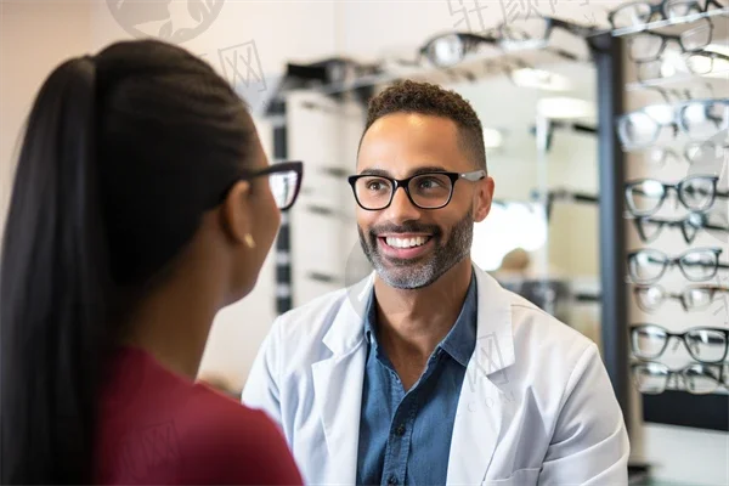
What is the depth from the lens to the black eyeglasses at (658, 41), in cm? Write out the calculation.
Edge pixels: (628, 50), (713, 31)
Actual size across the line of sight ≈ 11.0 cm
Size in the image = √((713 − 628)² + (50 − 31)²) = 87 px
Focal length ≈ 850 px
Distance = focal length × actual size ÷ size in the image = 850 × 11.0 ÷ 87 = 107.5 cm
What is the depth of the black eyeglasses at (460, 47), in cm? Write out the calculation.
Edge pixels: (432, 64), (492, 36)
Actual size across the line of sight ≈ 10.4 cm
Size in the image = √((492 − 432)² + (64 − 36)²) = 66 px
Distance = focal length × actual size ÷ size in the image = 850 × 10.4 ÷ 66 = 133.9 cm
